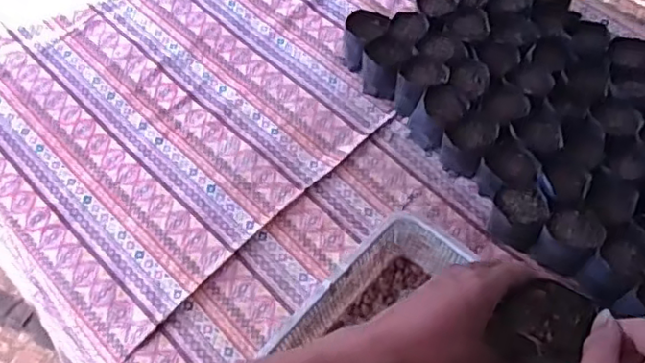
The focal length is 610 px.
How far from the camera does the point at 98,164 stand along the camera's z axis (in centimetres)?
85.9

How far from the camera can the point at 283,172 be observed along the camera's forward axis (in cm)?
84.1

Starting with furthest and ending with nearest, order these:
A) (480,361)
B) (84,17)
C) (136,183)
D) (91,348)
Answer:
(84,17) → (136,183) → (91,348) → (480,361)

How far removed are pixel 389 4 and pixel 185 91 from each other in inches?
14.26

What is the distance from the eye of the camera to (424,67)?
33.15 inches

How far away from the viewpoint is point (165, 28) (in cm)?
98.3

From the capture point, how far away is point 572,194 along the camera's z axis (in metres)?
0.744

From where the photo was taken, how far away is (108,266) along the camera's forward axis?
0.778m

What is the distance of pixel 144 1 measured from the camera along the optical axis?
1.017 metres

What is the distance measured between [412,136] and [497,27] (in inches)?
8.24

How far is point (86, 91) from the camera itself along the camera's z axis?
0.925 meters

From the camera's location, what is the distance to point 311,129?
880 millimetres

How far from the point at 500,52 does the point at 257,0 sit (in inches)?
16.27

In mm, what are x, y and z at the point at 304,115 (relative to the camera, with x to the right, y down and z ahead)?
(-26, -97, 891)

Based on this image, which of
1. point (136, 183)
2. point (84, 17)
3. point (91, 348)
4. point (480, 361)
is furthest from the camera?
point (84, 17)

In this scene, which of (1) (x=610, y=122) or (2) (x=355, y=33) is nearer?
(1) (x=610, y=122)

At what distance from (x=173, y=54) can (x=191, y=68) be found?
42 mm

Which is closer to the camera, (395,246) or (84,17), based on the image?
(395,246)

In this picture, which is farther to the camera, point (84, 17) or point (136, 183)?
point (84, 17)

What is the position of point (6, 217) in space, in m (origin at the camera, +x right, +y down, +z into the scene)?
(-0.432, 0.049, 0.829)

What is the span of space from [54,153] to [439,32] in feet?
1.907

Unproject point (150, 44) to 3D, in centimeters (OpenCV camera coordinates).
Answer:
(-27.6, -21.9, 97.1)

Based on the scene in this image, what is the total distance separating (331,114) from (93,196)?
0.353m
